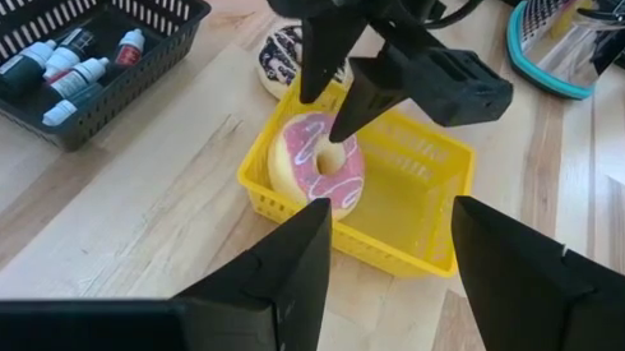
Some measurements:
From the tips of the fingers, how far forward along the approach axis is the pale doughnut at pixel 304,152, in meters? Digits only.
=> 0.164
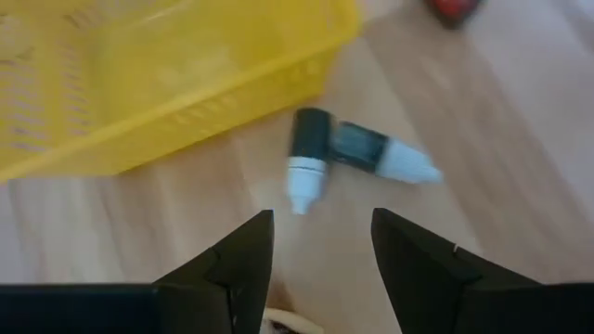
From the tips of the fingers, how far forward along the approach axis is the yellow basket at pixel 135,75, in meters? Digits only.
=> 0.088
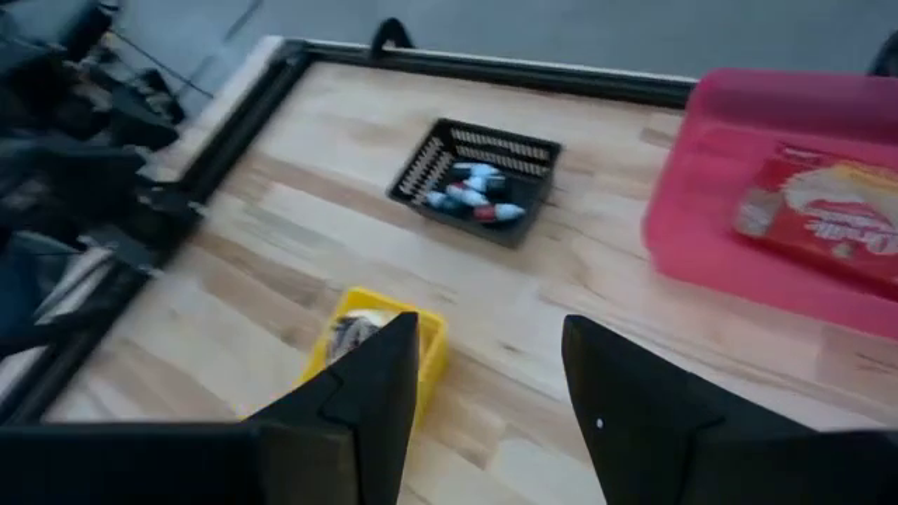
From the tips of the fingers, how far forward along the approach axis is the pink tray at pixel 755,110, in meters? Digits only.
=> 0.338
